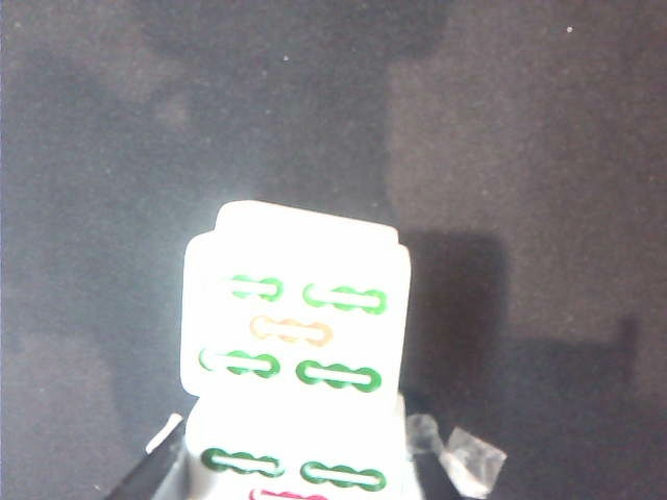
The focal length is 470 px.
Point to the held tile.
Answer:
(296, 448)

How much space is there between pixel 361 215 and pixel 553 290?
0.180 feet

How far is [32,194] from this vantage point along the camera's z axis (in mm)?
141

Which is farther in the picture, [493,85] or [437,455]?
[493,85]

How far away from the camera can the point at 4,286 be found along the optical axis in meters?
0.147

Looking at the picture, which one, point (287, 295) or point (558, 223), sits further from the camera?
point (558, 223)

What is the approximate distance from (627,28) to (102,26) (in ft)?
0.445

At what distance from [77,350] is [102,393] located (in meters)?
0.015

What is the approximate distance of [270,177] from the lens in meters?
0.131

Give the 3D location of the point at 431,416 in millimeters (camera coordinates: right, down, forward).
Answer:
(26, 47, 135)

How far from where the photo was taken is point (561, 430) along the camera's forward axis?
5.21 inches

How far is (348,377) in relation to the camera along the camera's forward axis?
9.1cm

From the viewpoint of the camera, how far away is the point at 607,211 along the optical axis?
12.1 cm

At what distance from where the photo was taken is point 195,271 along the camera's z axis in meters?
0.093

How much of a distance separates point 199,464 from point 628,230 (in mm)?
116

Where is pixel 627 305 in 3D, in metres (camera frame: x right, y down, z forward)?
(0.075, 0.014, 0.125)

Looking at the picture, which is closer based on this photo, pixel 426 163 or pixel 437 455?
pixel 437 455

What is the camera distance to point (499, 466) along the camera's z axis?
13.6cm
